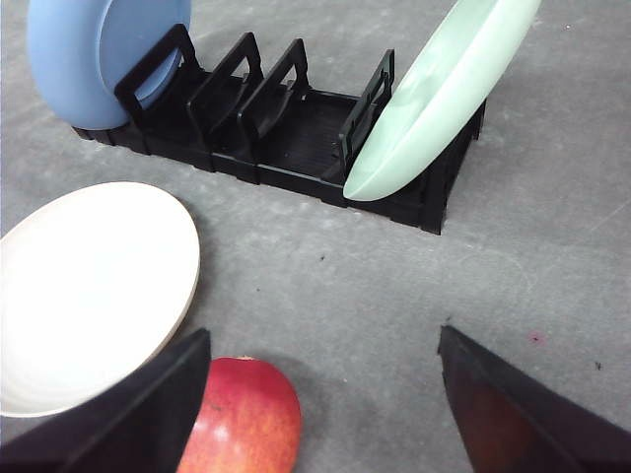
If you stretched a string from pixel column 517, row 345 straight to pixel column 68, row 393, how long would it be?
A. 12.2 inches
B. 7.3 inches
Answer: A
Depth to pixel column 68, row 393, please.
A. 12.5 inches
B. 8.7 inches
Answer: A
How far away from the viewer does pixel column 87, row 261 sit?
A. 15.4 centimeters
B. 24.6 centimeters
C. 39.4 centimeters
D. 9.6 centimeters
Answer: C
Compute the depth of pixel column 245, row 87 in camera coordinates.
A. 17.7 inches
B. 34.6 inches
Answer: A
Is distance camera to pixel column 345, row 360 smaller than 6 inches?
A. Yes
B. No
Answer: B
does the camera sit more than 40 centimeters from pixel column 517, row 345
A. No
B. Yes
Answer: A
